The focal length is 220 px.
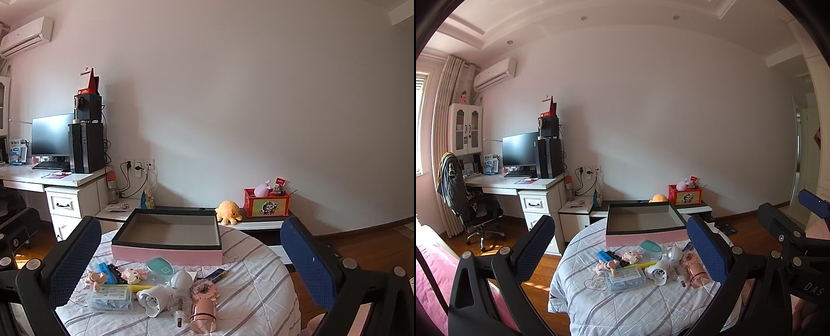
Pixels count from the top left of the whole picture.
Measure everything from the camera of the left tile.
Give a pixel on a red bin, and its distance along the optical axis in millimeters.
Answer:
(267,203), 1483 millimeters

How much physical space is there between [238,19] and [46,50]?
1.891m

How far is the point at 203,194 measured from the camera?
1683 millimetres

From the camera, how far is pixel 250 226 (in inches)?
53.16

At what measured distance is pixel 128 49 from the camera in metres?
1.502

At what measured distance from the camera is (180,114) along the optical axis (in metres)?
1.590

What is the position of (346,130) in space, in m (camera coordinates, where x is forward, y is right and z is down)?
(1.605, 1.260, -0.322)

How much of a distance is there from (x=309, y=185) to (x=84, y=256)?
1845 mm

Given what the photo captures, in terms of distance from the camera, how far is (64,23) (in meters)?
1.427

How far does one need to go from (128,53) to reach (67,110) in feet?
2.479

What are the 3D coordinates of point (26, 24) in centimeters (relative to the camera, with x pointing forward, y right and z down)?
(125.0, -185.9, -149.8)

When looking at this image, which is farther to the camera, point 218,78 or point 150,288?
point 218,78

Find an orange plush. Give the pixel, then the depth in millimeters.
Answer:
(228, 212), 1404 millimeters

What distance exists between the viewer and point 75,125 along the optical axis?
125.7 centimetres

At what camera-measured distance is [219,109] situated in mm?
1586

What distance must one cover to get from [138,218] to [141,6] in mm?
1791

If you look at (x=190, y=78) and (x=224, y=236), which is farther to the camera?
(x=190, y=78)

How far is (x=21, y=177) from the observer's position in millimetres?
1131

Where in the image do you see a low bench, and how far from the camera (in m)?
[259, 222], 1.412 m

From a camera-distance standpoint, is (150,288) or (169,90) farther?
(169,90)
